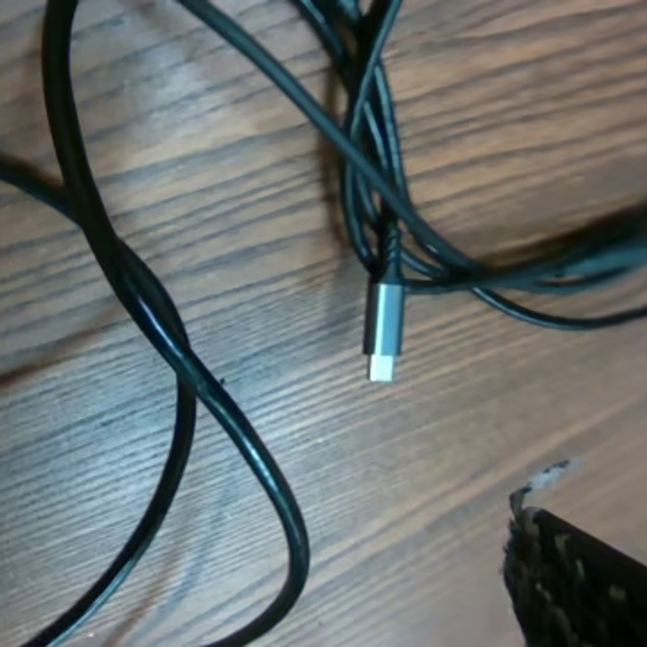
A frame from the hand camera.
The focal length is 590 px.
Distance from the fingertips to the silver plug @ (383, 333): 9.1 cm.
